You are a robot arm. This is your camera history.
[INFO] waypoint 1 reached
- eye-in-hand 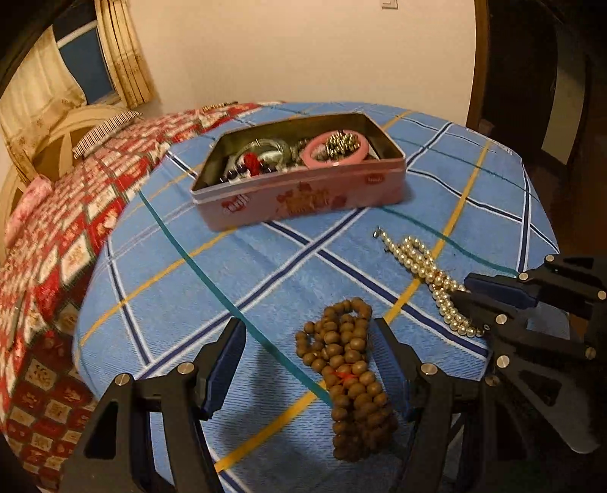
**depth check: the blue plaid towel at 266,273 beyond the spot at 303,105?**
no

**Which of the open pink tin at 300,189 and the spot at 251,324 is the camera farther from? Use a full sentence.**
When the open pink tin at 300,189 and the spot at 251,324 are compared by camera distance, the farther is the open pink tin at 300,189.

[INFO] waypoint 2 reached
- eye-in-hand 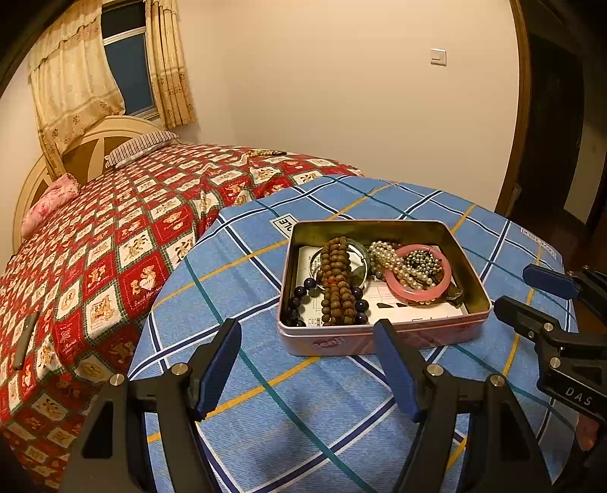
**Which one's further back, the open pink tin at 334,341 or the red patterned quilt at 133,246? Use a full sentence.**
Between the open pink tin at 334,341 and the red patterned quilt at 133,246, the greater distance from the camera belongs to the red patterned quilt.

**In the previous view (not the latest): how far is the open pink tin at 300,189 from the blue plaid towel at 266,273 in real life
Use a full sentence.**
distance from the blue plaid towel at 266,273 to the open pink tin at 300,189 is roughly 76 millimeters

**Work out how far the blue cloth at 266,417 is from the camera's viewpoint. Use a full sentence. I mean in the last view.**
The estimated depth of the blue cloth at 266,417 from the camera is 157 millimeters.

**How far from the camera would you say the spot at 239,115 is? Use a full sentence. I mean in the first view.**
The spot at 239,115 appears at a camera distance of 480 millimeters.

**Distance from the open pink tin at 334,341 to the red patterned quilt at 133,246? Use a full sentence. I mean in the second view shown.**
The vector from the red patterned quilt at 133,246 to the open pink tin at 334,341 has a length of 409 millimeters.

